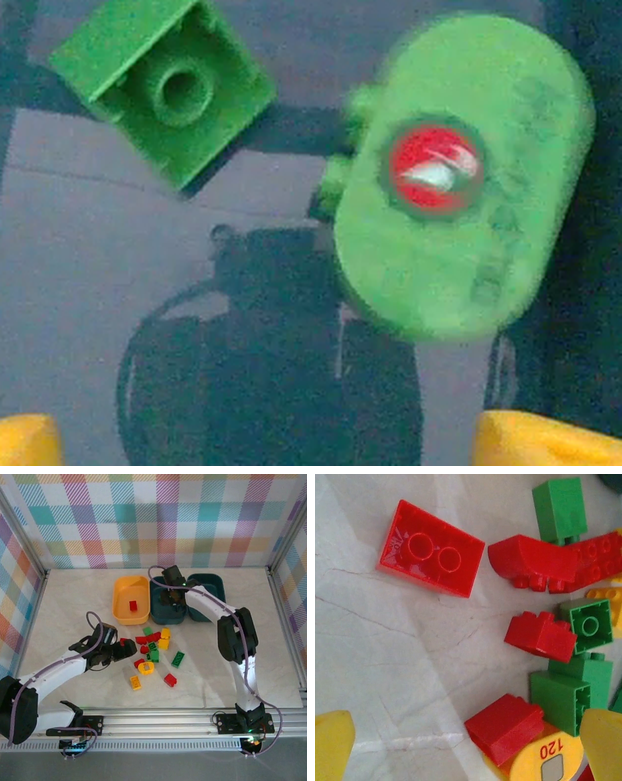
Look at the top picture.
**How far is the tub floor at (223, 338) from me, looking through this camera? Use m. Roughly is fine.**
0.18 m.

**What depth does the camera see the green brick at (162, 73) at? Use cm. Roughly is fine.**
16 cm.

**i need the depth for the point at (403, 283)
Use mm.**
138 mm.

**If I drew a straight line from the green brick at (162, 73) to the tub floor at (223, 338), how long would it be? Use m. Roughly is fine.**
0.06 m.

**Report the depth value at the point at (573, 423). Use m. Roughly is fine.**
0.16 m.

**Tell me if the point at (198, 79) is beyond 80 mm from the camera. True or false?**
True.

